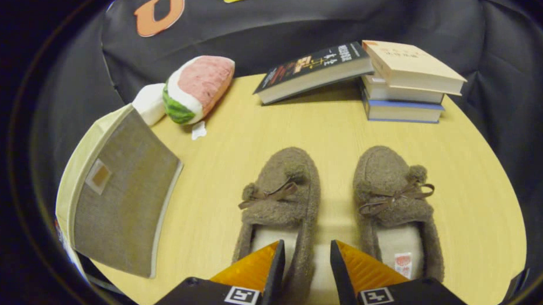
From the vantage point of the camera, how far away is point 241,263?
0.104 metres

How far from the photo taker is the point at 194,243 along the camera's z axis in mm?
214

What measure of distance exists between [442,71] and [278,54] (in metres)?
0.559

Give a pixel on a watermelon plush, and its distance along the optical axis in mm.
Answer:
(196,89), 391 mm

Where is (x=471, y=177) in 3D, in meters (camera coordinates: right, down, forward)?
(0.308, 0.043, 0.165)

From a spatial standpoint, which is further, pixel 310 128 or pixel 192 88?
pixel 192 88

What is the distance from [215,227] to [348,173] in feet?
0.664

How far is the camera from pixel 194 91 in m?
0.387

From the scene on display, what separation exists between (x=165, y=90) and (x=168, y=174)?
243 millimetres

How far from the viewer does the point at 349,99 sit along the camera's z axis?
1.276 feet

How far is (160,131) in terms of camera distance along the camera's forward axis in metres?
0.503

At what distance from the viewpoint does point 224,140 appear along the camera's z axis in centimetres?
37.3

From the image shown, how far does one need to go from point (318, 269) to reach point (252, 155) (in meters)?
0.222

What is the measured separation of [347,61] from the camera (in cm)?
30.0

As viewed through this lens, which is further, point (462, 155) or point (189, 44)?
point (189, 44)

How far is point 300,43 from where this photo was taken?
56.7 cm

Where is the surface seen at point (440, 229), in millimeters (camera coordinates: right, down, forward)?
(194, 109, 136)

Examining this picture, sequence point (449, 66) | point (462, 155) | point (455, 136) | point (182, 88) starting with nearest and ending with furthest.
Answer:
1. point (462, 155)
2. point (455, 136)
3. point (182, 88)
4. point (449, 66)
